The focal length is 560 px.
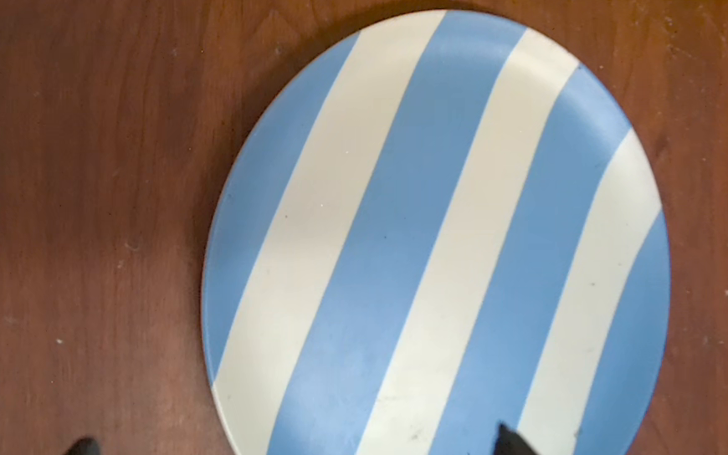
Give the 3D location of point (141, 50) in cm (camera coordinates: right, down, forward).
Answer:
(-7.8, -5.7, 18.3)

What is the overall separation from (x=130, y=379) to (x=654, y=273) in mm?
223

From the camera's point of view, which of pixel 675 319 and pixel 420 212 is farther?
pixel 675 319

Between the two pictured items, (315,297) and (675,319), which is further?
(675,319)

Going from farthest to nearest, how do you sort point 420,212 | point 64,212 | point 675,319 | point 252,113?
point 675,319
point 420,212
point 252,113
point 64,212

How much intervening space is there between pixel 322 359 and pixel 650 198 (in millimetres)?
160

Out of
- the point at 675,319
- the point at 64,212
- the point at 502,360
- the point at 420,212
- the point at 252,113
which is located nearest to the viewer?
the point at 64,212

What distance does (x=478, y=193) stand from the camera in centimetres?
23.7

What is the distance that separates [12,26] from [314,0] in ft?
0.347

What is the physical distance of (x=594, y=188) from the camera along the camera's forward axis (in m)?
0.258

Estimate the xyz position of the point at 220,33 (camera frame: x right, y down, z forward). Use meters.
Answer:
(-0.053, -0.066, 0.193)

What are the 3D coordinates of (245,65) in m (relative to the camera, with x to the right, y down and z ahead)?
(-0.044, -0.056, 0.199)

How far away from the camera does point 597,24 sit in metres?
0.260

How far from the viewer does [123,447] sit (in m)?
0.195

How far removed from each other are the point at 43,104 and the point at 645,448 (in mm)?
288

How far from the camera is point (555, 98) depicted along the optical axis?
0.805 ft

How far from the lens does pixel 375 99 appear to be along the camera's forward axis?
0.704 feet

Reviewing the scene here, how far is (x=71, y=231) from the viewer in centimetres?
18.1

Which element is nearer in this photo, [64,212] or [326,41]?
[64,212]

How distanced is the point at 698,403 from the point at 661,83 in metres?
0.141

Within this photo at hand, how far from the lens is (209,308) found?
197 mm

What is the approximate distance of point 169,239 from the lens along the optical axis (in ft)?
0.637

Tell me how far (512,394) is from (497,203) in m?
0.073
